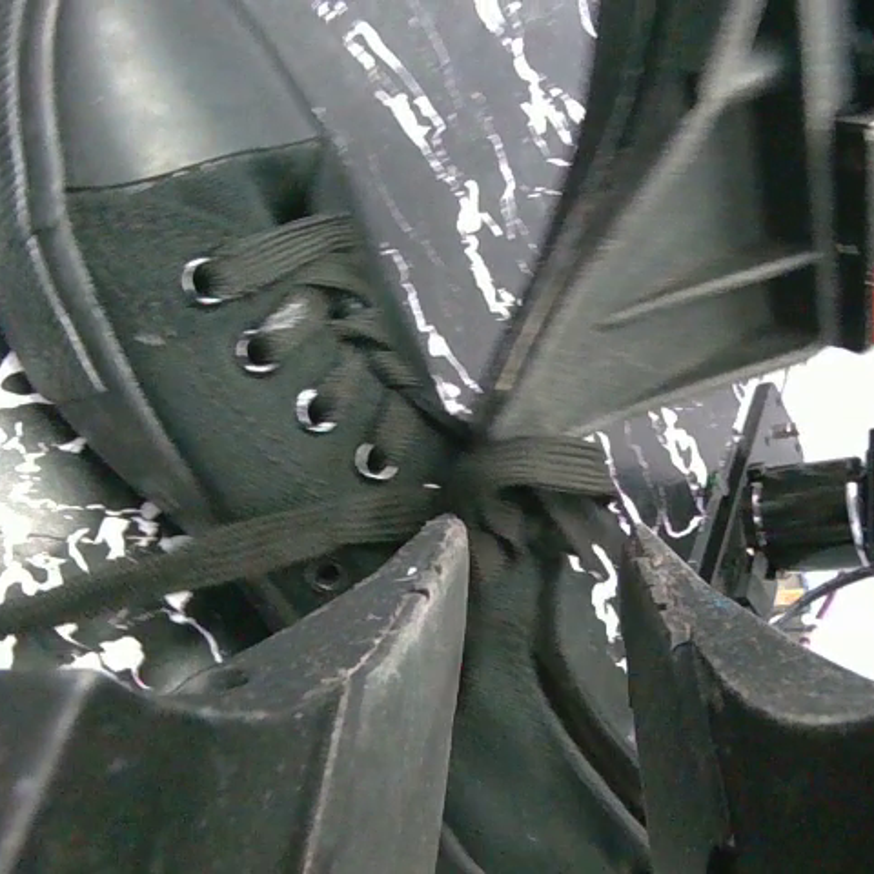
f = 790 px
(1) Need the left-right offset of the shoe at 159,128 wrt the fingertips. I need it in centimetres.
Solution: 6.8cm to the left.
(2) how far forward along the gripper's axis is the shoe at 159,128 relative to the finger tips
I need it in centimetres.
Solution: 5.1cm.
